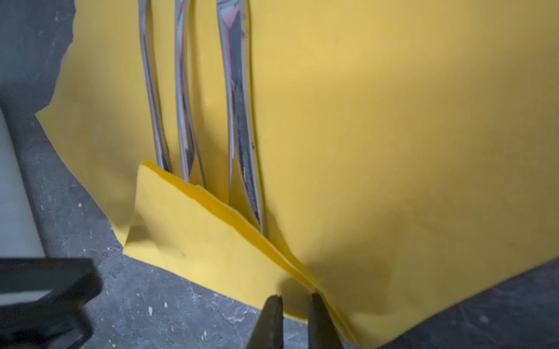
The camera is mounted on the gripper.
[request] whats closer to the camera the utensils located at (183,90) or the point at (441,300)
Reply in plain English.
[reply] The point at (441,300) is nearer.
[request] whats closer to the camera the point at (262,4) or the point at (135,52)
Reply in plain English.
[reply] The point at (262,4) is nearer.
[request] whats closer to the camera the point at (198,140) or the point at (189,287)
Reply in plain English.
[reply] The point at (198,140) is nearer.
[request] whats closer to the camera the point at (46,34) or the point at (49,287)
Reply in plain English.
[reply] The point at (49,287) is nearer.
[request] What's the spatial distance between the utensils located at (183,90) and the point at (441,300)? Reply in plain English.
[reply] Approximately 11.8 cm.
